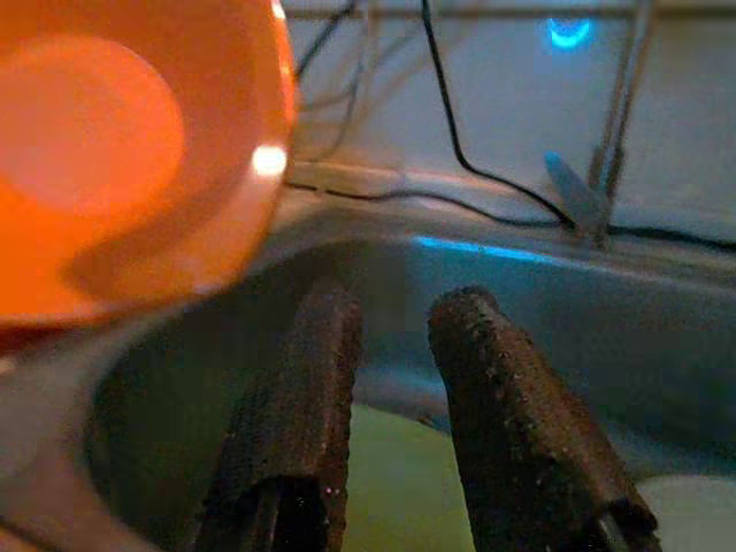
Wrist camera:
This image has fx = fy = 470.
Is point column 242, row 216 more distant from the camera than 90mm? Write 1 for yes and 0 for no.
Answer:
1
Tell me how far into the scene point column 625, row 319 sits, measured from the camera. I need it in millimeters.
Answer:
Maybe 394mm.
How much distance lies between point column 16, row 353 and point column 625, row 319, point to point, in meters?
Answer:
It's about 0.429m.
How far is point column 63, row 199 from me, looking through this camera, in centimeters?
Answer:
Around 22.3cm.
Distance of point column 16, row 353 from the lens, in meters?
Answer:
Depth: 0.230m.
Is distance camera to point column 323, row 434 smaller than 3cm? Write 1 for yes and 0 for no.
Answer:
0
